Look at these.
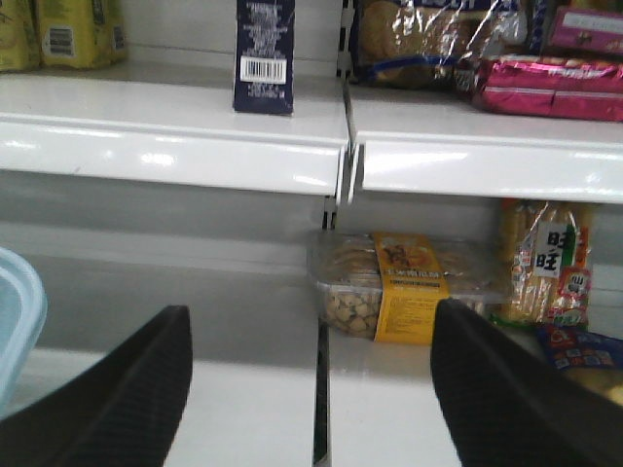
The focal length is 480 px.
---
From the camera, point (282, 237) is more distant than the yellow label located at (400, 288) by sixteen centimetres.
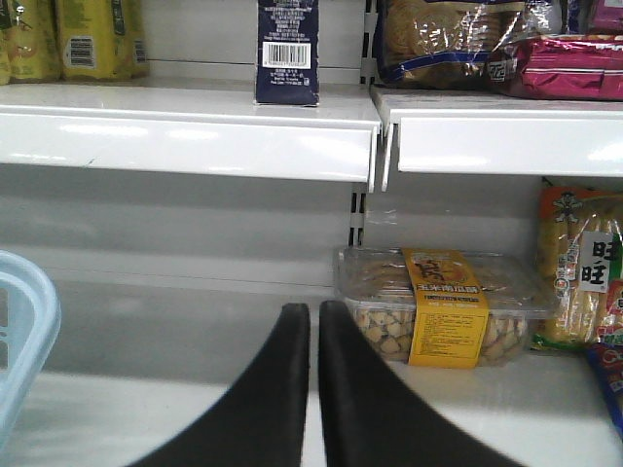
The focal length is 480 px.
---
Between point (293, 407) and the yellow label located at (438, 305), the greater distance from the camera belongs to the yellow label located at (438, 305).
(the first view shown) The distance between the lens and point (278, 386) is fifty-one centimetres.
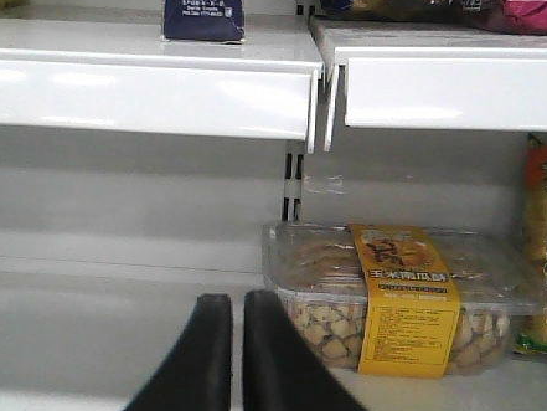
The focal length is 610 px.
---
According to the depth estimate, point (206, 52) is twenty-eight centimetres from the camera.
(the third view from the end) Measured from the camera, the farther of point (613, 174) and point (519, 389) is point (613, 174).
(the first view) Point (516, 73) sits thirty-five centimetres from the camera.
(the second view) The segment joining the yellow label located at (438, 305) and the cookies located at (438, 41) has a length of twenty-six centimetres.
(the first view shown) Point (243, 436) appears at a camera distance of forty-five centimetres.
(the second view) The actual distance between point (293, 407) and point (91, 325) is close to sixty-one centimetres.
